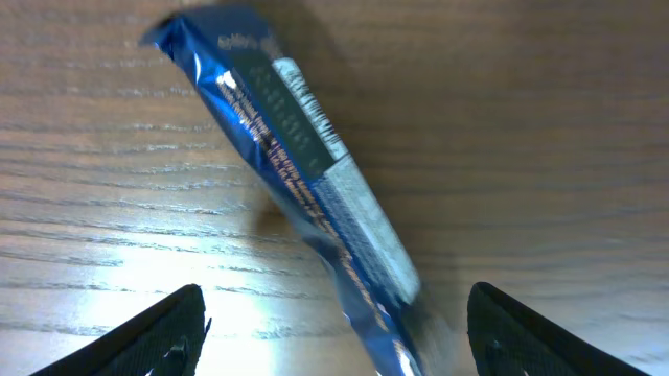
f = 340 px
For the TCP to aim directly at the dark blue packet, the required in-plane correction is 29 mm left and 69 mm up.
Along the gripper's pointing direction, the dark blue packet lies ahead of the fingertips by 21 mm.
